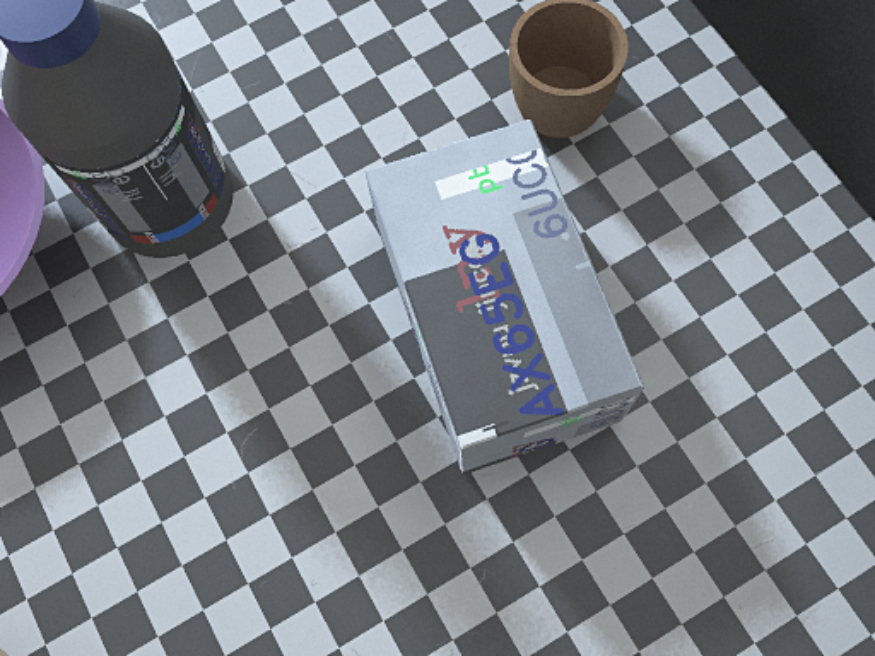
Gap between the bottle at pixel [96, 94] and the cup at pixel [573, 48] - 12.2 centimeters
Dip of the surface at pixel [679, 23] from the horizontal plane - 0 degrees
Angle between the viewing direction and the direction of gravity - 19 degrees
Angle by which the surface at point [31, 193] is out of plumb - 43 degrees
